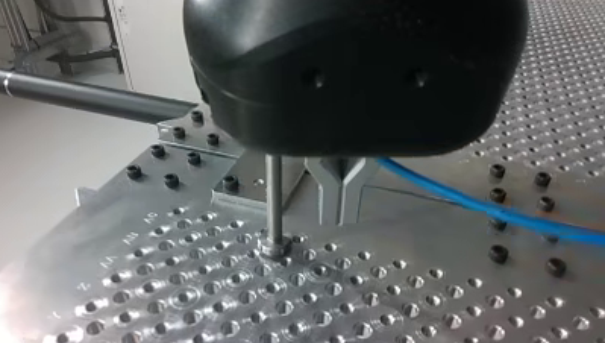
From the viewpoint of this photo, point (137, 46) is 5.8 feet away.
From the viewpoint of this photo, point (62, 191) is 4.8 feet away.
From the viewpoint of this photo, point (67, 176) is 5.0 feet away.
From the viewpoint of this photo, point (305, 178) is 1.1 feet away.
